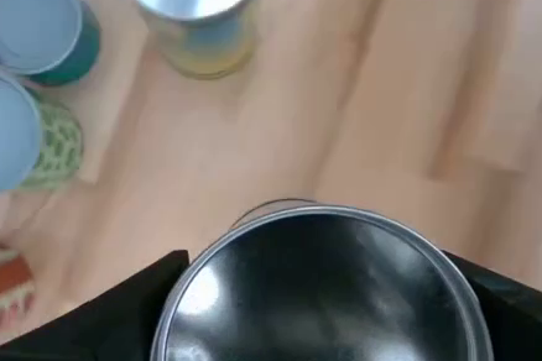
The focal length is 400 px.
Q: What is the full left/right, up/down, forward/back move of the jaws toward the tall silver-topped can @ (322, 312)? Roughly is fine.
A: 1 millimetre to the right, 0 millimetres down, 20 millimetres back
